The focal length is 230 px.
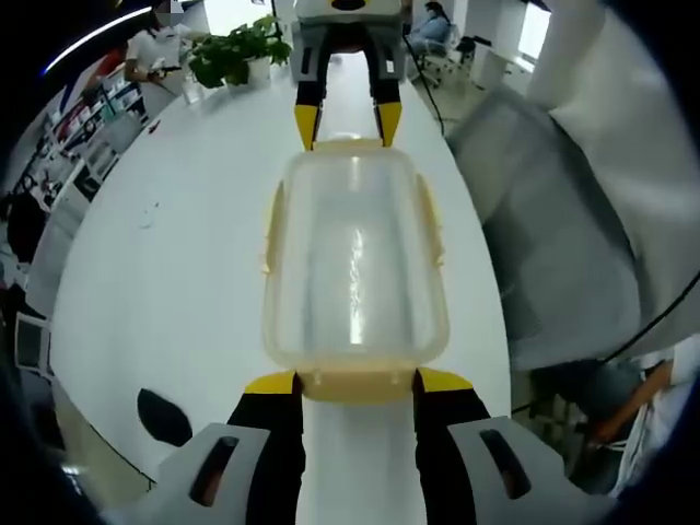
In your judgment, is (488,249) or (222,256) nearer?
(222,256)

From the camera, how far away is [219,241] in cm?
29.4

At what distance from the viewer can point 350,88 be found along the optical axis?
52.1 cm

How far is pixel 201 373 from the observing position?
0.211 m

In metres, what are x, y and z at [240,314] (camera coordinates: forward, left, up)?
(0.247, 0.137, -0.060)

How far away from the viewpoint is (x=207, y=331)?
235mm

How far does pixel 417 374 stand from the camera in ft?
0.335

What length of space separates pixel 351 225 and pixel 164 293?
294 mm

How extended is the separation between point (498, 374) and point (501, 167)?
12.04 inches

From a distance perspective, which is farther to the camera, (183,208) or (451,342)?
(183,208)

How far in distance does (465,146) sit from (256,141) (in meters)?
0.420

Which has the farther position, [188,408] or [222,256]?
[222,256]

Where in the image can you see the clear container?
(354,260)

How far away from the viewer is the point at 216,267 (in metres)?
0.275

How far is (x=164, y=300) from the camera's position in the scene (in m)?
0.252

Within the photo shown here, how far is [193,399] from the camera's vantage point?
19.5 centimetres

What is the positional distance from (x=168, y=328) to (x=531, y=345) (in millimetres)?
464

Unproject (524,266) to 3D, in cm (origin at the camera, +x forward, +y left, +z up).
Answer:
(24.5, -22.0, -0.4)
